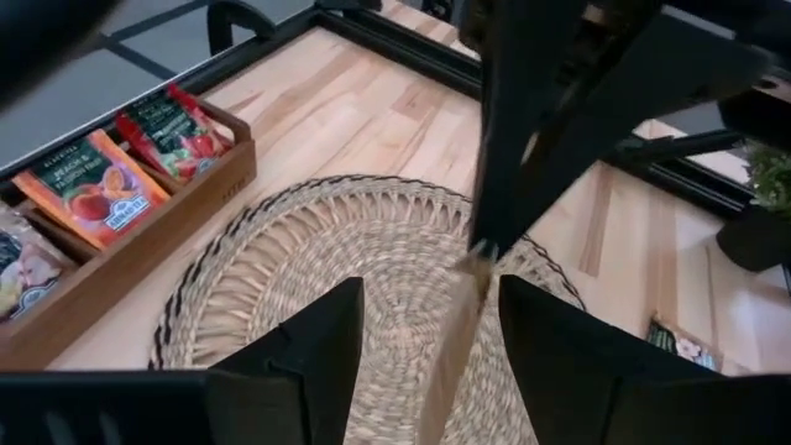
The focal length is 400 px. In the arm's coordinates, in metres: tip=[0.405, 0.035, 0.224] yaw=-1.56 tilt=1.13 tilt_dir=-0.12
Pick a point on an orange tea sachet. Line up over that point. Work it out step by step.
Orange tea sachet: at (87, 184)
Where the gripper would land: below the image
Gap right in the image ≈ -0.204 m
Gap up in the image ≈ 0.158 m
Image right, in the arm's axes = (cos(yaw), sin(yaw)) = (cos(-1.56), sin(-1.56)) = (0.011, -1.000)
Image up, in the arm's axes = (-sin(yaw), cos(yaw)) = (1.000, 0.011)
Move = gap right × image right + gap up × image up = -0.204 × (0.011, -1.000) + 0.158 × (1.000, 0.011) = (0.156, 0.206) m
New position = tip + move = (0.405, 0.035) + (0.156, 0.206) = (0.561, 0.241) m
Length of the move = √(0.156² + 0.206²) = 0.258 m
Lined up before the move (within 0.02 m)? 0.258 ≥ 0.02, so no
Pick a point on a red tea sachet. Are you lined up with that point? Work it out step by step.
Red tea sachet: at (166, 127)
Where the gripper would land: below the image
Gap right in the image ≈ -0.176 m
Gap up in the image ≈ 0.228 m
Image right, in the arm's axes = (cos(yaw), sin(yaw)) = (cos(-1.56), sin(-1.56)) = (0.011, -1.000)
Image up, in the arm's axes = (-sin(yaw), cos(yaw)) = (1.000, 0.011)
Move = gap right × image right + gap up × image up = -0.176 × (0.011, -1.000) + 0.228 × (1.000, 0.011) = (0.226, 0.179) m
New position = tip + move = (0.405, 0.035) + (0.226, 0.179) = (0.631, 0.214) m
Length of the move = √(0.226² + 0.179²) = 0.288 m
Lined up (within 0.02 m)? 0.288 ≥ 0.02, so no
